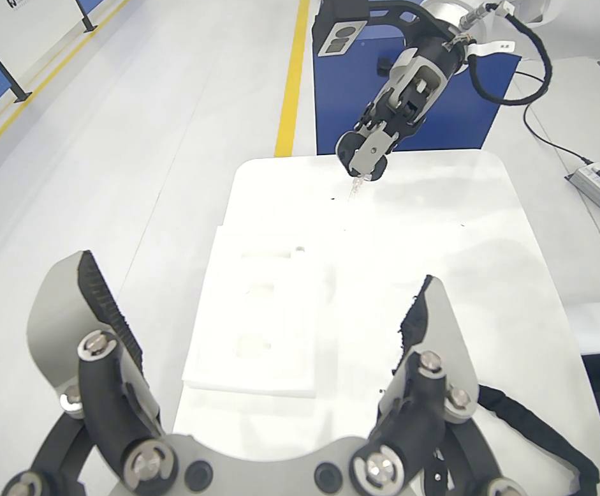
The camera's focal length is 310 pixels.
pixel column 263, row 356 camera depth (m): 0.45
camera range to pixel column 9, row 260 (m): 1.41
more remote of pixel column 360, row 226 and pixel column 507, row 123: pixel column 507, row 123
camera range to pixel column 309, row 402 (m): 0.44
